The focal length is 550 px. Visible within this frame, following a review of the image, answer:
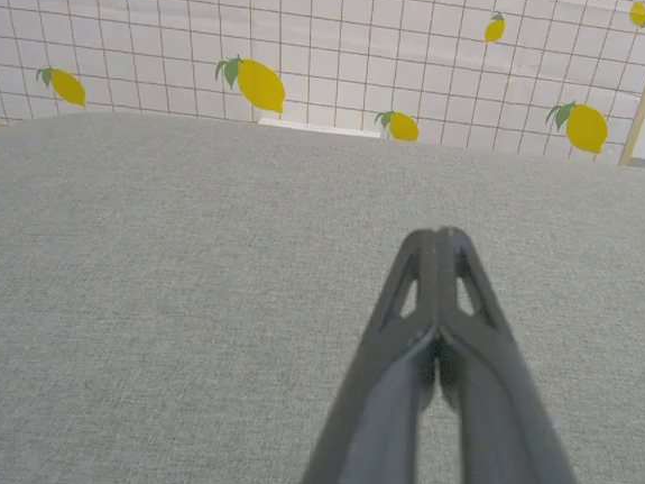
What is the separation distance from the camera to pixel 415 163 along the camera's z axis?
0.441 metres

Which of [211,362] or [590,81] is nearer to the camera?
[211,362]

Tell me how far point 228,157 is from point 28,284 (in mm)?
169

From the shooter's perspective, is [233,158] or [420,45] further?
[420,45]

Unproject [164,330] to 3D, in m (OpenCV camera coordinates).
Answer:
(-0.076, 0.042, 0.285)

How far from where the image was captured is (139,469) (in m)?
0.230

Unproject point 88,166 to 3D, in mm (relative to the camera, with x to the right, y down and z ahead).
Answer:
(-166, -55, 422)

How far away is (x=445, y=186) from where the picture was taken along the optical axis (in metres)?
0.404

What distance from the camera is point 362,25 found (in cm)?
89.8

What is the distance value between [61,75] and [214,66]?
27.4cm

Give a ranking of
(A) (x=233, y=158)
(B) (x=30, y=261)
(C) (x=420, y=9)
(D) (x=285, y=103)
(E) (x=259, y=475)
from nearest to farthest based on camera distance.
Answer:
1. (E) (x=259, y=475)
2. (B) (x=30, y=261)
3. (A) (x=233, y=158)
4. (C) (x=420, y=9)
5. (D) (x=285, y=103)

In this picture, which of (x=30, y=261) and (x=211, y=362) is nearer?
(x=211, y=362)

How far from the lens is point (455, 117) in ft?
3.165

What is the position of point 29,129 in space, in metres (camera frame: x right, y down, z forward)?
(-0.239, -0.094, 0.490)

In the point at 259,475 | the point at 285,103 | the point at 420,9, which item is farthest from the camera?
the point at 285,103

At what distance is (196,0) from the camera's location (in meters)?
0.915

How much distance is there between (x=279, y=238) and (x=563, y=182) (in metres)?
0.237

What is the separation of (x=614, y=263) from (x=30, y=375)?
321 mm

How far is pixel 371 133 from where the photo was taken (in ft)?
3.286

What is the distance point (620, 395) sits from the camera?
0.249 m

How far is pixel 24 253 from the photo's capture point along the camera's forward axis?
13.34 inches

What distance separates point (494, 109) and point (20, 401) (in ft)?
2.845

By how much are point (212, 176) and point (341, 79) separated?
608 millimetres
